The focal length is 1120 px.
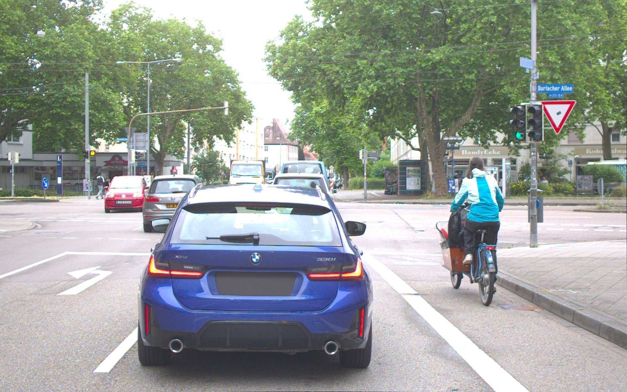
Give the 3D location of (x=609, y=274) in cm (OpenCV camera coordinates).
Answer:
(436, 120, 1640)

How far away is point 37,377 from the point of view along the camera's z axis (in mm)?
8489

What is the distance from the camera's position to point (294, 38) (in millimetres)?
71711

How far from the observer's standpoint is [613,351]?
1023cm

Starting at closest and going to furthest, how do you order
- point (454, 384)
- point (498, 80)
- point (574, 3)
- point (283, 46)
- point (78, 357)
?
point (454, 384) < point (78, 357) < point (574, 3) < point (283, 46) < point (498, 80)

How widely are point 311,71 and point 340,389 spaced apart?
61.1 m

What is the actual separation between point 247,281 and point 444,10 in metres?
64.6

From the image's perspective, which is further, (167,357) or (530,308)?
(530,308)

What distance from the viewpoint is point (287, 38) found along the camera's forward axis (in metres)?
71.0

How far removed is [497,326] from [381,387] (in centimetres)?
392

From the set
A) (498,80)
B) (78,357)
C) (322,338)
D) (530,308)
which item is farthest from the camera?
(498,80)

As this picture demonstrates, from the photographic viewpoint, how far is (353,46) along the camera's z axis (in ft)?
219

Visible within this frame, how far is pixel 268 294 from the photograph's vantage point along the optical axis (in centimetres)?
785

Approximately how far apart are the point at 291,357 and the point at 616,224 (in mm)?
27055

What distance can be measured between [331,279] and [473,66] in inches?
2308

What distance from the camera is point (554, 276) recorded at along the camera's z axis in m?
16.2

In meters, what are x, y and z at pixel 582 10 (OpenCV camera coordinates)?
(15.69, -10.45, 64.80)

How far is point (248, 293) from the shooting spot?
777 centimetres

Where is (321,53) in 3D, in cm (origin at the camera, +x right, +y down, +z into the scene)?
(66, -872, 7069)

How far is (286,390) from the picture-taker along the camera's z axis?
806 centimetres

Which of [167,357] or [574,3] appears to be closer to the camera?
[167,357]

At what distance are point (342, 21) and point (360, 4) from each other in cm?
401

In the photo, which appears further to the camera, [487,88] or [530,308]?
[487,88]
